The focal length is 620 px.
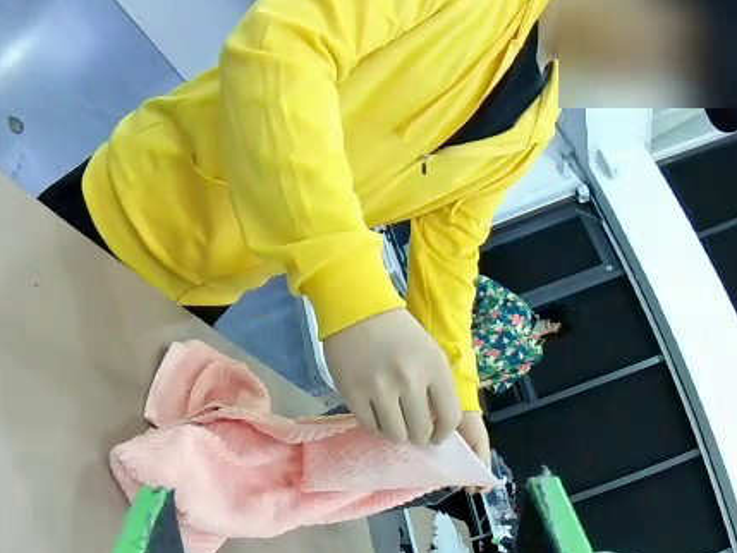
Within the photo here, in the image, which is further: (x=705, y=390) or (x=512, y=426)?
(x=512, y=426)

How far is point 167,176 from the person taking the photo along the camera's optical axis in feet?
2.694

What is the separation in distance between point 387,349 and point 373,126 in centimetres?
32.3

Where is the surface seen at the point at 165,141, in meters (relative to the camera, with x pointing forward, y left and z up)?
(0.815, 0.277, 0.189)

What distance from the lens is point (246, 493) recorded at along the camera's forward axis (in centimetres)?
67.0

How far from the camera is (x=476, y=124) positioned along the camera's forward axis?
801mm

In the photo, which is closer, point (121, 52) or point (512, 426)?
point (121, 52)

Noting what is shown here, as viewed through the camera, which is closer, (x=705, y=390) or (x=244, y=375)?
(x=244, y=375)

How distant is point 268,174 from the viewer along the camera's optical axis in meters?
0.574

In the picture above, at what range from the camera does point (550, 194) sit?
5072 millimetres

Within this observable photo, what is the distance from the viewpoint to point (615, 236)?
493.7cm

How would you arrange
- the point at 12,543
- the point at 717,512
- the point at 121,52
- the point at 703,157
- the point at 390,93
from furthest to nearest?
the point at 703,157 → the point at 717,512 → the point at 121,52 → the point at 390,93 → the point at 12,543

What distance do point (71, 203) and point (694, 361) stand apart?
174.23 inches

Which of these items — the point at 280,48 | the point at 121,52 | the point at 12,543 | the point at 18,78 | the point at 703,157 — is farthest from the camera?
the point at 703,157

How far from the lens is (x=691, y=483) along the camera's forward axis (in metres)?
3.980

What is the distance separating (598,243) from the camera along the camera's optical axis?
499.2 centimetres

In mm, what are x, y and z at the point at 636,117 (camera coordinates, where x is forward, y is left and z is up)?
(4426, -2066, 1253)

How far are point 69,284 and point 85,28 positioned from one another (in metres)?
2.510

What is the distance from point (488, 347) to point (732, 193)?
300.3 centimetres

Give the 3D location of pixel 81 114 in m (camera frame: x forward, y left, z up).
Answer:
(2.369, 1.193, 0.698)

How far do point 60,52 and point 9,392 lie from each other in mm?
2376

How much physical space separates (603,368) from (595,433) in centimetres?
51.7

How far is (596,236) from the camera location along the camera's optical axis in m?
5.019
